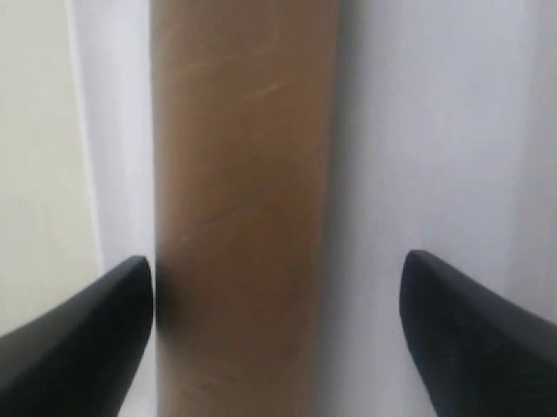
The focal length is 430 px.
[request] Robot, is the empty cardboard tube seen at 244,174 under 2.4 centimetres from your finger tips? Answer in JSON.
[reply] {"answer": false}
